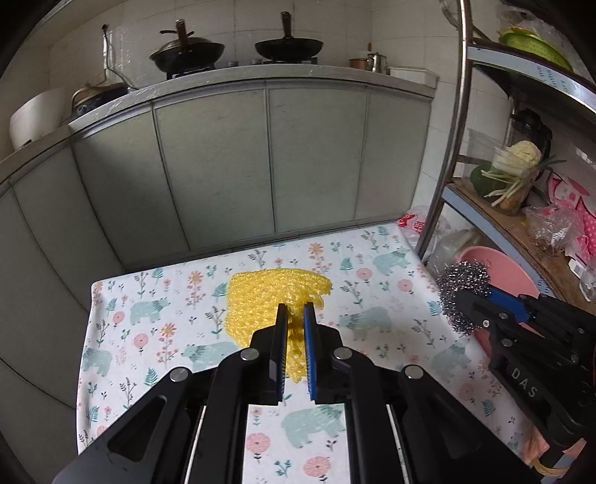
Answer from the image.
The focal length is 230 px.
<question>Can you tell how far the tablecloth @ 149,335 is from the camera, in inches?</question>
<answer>Somewhere near 8.9 in.</answer>
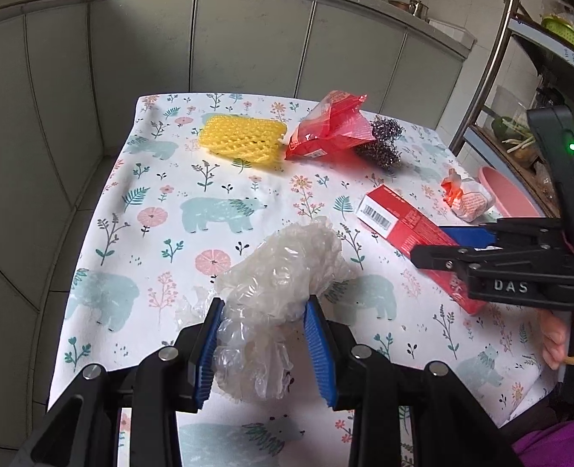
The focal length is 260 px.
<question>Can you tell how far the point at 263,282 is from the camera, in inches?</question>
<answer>Somewhere near 4.6 in.</answer>
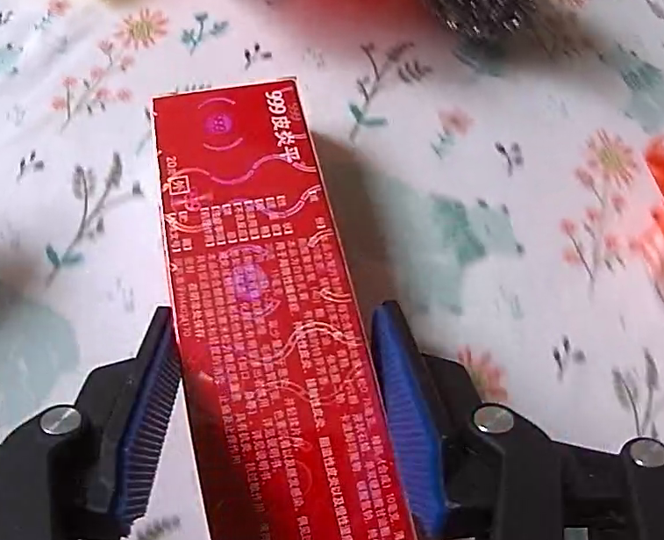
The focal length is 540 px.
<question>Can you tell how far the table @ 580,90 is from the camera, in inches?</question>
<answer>Somewhere near 6.8 in.</answer>
